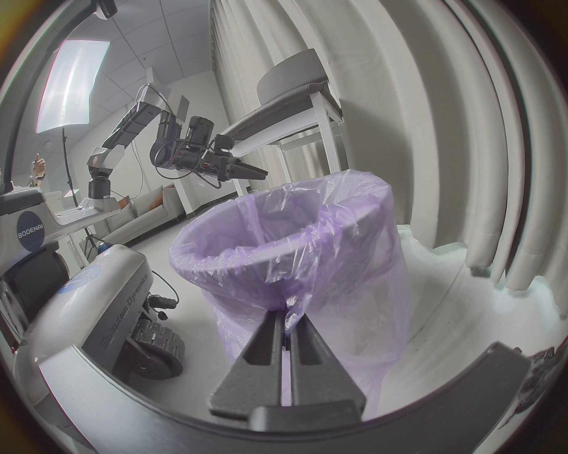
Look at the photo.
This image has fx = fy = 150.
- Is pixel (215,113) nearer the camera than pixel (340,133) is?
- nope
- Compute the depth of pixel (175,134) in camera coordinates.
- 28 centimeters
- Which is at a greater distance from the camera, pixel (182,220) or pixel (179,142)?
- pixel (182,220)
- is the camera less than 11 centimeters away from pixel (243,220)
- nope
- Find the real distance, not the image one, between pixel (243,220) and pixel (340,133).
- 61 centimeters
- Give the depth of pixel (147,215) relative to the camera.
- 203 centimeters
